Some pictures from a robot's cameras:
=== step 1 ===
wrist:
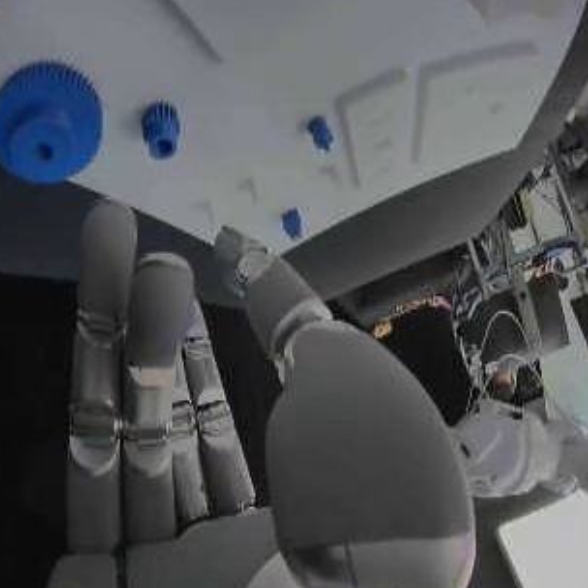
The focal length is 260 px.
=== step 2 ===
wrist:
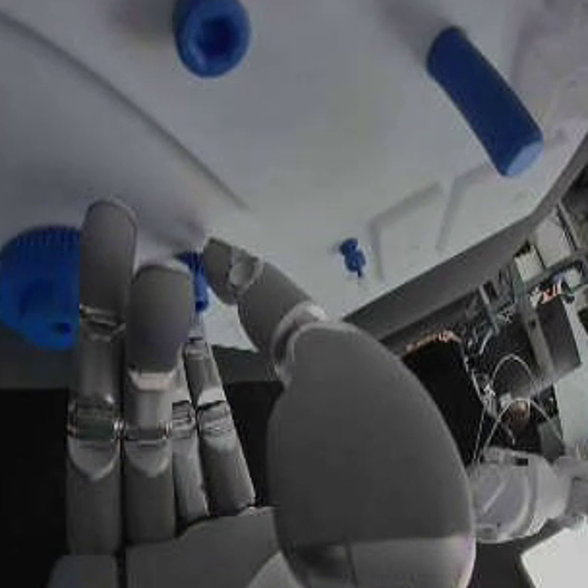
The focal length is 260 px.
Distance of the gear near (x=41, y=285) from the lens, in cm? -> 6.8 centimetres, roughly.
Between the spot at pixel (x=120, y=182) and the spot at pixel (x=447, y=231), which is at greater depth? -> The spot at pixel (x=447, y=231) is the more distant one.
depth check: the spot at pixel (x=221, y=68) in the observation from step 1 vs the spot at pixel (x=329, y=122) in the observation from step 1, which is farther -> That would be the spot at pixel (x=329, y=122) in the observation from step 1.
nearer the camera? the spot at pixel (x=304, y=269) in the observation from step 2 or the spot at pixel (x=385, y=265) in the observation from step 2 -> The spot at pixel (x=304, y=269) in the observation from step 2 is nearer the lens.
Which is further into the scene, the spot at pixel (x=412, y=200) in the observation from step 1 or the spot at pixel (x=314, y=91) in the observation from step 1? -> the spot at pixel (x=412, y=200) in the observation from step 1
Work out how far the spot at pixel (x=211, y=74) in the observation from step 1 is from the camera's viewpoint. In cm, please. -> Around 12.4 centimetres.
